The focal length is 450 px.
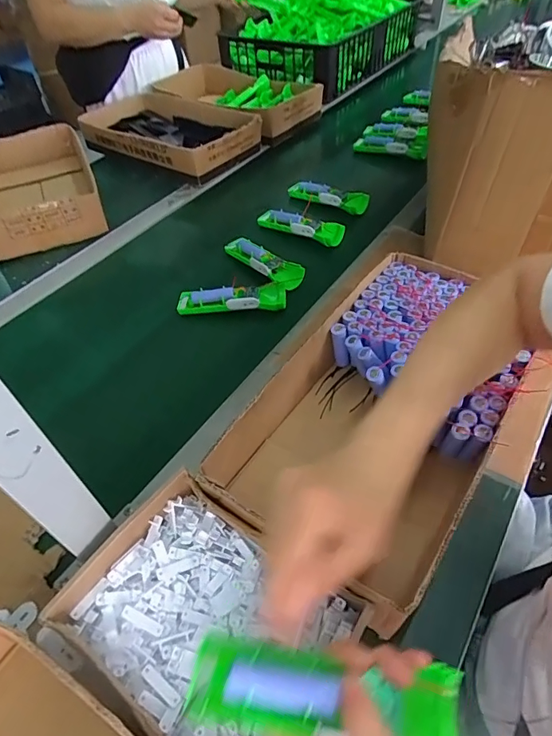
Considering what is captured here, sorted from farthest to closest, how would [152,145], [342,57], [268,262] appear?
1. [342,57]
2. [152,145]
3. [268,262]

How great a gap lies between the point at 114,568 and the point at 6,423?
18.5 centimetres

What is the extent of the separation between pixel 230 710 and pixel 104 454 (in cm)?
57.5

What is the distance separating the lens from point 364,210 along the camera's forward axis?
2.714 feet

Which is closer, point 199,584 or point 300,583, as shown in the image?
point 300,583

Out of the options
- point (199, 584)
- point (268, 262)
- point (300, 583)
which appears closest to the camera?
point (300, 583)

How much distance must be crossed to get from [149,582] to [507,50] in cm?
71.6

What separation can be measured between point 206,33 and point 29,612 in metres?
1.289

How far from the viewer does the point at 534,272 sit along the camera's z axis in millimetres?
374

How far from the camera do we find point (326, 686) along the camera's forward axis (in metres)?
0.263

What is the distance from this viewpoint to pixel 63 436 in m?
0.745

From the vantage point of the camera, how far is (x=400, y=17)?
123.6 cm

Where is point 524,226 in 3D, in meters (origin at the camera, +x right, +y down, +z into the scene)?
(0.331, -0.188, 0.603)

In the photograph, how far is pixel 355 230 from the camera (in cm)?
94.3

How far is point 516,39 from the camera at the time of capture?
551mm

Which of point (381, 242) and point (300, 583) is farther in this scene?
point (381, 242)

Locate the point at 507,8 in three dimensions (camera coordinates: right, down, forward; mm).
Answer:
(1107, -1718, 2175)

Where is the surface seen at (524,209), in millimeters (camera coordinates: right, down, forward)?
(324, -207, 589)

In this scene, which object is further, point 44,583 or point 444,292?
point 444,292

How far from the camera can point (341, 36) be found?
1.116 m

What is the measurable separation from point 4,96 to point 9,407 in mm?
2662

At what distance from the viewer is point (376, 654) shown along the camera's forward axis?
27.8cm

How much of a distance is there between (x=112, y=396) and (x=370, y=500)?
0.568 m
